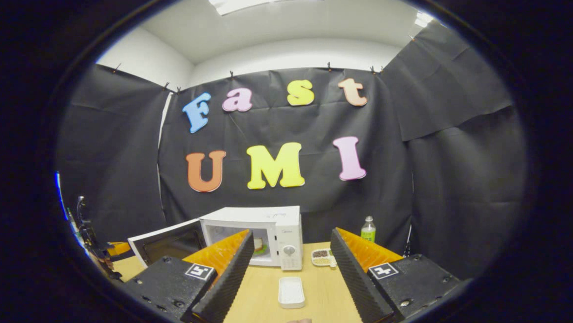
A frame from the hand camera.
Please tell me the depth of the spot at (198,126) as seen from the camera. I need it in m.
0.962 m
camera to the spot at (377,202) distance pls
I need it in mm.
838 mm
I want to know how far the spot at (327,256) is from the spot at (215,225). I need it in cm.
50.4 cm
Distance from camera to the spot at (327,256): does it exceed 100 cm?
no
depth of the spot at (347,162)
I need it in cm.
90.7 cm
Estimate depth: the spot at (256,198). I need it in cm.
92.8 cm
